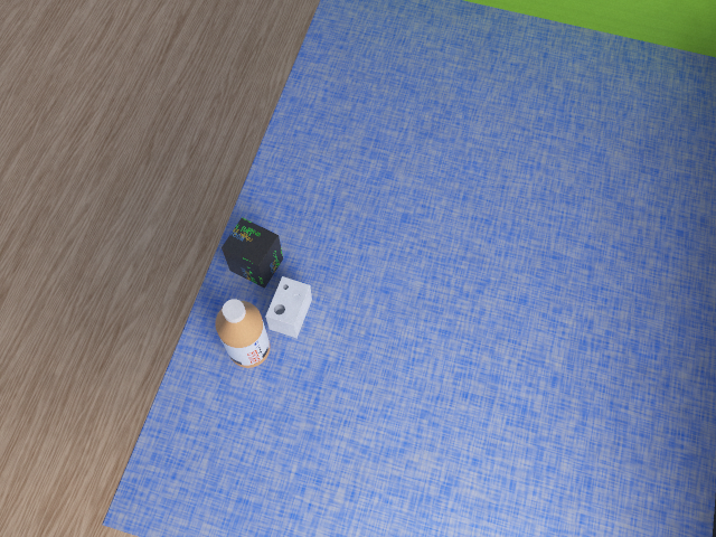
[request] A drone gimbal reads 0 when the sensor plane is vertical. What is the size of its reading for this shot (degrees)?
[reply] 66 deg
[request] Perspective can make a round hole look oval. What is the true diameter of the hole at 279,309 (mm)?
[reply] 17 millimeters
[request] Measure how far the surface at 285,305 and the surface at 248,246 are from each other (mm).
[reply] 109 millimeters
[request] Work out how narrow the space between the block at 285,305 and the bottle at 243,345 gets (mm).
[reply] 10 millimeters
